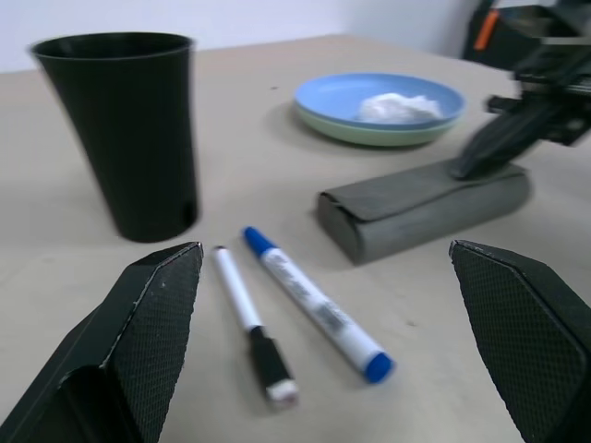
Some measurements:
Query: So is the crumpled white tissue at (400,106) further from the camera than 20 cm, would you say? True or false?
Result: true
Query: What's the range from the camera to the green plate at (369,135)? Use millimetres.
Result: 352 mm
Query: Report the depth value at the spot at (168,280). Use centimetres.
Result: 7.9 cm
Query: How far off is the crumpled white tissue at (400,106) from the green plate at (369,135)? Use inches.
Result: 1.8 in
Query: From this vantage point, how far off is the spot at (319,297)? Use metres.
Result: 0.189 m
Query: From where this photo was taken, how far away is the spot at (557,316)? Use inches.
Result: 2.4 in
